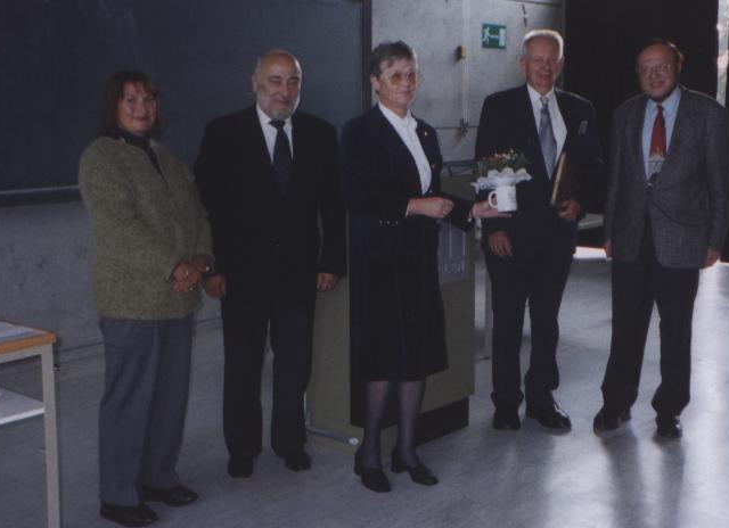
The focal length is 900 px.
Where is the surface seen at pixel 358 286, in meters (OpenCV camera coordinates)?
(-0.02, 0.08, 3.27)

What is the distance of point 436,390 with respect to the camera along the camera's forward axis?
12.7ft

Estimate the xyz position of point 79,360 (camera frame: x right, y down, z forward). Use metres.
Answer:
(-1.64, 0.55, 5.19)

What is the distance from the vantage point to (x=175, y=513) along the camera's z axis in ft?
10.4

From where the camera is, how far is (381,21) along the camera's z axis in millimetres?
6921

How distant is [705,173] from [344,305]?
157 cm

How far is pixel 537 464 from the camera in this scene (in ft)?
11.8

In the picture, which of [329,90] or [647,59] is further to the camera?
[329,90]

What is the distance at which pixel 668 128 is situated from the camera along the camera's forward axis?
12.0ft

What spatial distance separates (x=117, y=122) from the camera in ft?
9.52

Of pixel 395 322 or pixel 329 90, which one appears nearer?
pixel 395 322

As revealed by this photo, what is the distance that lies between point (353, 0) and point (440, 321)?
12.6 ft

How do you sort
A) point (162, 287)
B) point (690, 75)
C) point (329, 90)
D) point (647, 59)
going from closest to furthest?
point (162, 287)
point (647, 59)
point (329, 90)
point (690, 75)

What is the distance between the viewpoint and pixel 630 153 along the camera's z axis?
3720mm

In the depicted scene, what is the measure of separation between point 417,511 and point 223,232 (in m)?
1.22

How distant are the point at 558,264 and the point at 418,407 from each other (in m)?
0.94

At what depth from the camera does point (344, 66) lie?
20.7 ft

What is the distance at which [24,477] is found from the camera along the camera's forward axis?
352cm

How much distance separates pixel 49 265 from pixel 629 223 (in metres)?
3.17

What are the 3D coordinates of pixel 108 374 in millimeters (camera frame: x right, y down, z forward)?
(-837, 363, 2956)

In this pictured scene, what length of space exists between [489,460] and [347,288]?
90 cm

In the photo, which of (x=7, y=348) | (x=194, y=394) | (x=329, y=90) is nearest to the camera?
(x=7, y=348)
